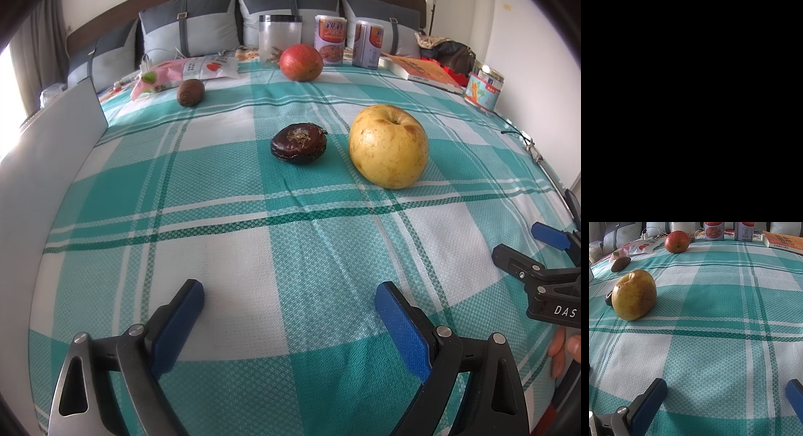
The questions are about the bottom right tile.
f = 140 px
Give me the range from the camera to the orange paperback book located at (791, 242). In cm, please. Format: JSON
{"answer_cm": 32.6}
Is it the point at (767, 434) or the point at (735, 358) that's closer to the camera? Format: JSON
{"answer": "point at (767, 434)"}
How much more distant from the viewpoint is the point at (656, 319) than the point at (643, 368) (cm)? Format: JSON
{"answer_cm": 4.4}
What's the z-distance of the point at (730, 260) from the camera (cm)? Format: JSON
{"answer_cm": 26.8}
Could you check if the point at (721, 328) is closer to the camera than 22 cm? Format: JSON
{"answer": true}
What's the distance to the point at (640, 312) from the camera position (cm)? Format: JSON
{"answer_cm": 16.5}
